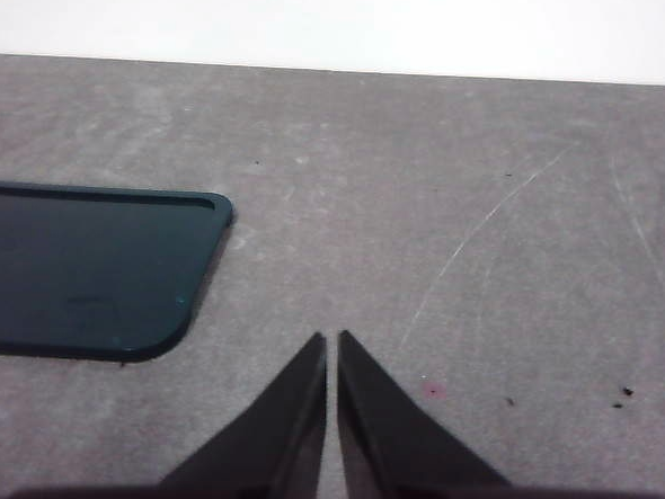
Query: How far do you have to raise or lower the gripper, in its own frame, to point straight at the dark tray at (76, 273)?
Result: 0.069m down
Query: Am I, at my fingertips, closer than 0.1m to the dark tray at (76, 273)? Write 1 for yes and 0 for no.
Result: 0
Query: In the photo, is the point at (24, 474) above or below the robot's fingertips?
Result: below
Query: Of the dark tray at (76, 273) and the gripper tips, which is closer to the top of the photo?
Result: the dark tray at (76, 273)
